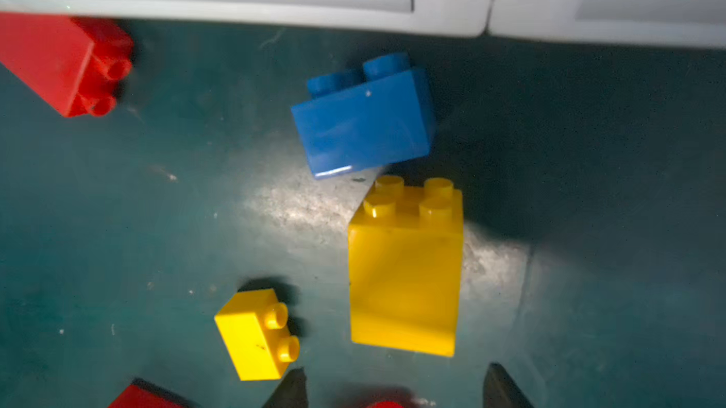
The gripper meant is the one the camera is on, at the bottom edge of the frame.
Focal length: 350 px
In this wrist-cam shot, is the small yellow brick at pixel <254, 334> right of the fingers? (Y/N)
N

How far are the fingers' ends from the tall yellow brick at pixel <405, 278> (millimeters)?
approx. 30 millimeters

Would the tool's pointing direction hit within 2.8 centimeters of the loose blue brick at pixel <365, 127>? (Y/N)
N

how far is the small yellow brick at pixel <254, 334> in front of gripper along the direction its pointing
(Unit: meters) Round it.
approx. 0.04 meters

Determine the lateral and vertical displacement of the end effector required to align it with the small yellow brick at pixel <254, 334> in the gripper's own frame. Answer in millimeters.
51 millimeters to the left, 21 millimeters down

